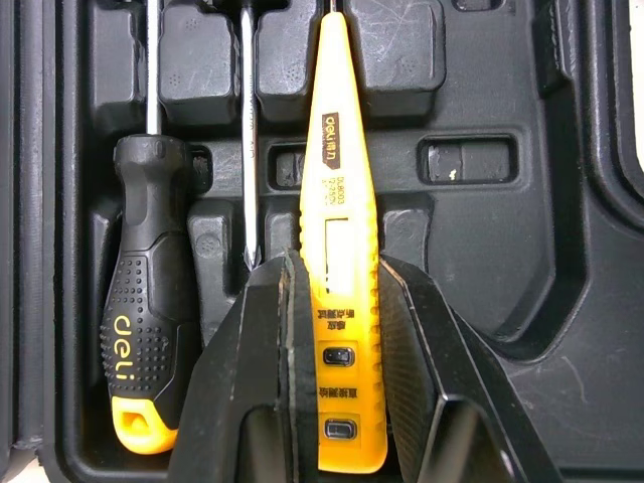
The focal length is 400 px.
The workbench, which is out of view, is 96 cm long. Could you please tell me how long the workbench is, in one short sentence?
The workbench is 96 cm long.

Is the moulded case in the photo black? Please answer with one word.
Yes

Checking: how far is the black-and-yellow screwdriver at pixel (141, 341) from my camera right now?
about 3.9 inches

Depth estimate for the point at (39, 250), please.
about 4.0 inches

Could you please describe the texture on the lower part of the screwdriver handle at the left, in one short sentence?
It is covered in small raised dots.

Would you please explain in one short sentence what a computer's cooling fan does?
It moves air through the computer to keep its parts from overheating.

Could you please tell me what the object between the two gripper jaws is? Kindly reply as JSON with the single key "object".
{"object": "voltage tester pen"}

How far away does the yellow tester pen at pixel (338, 151) sit from the point where this was shot?
about 3.9 inches

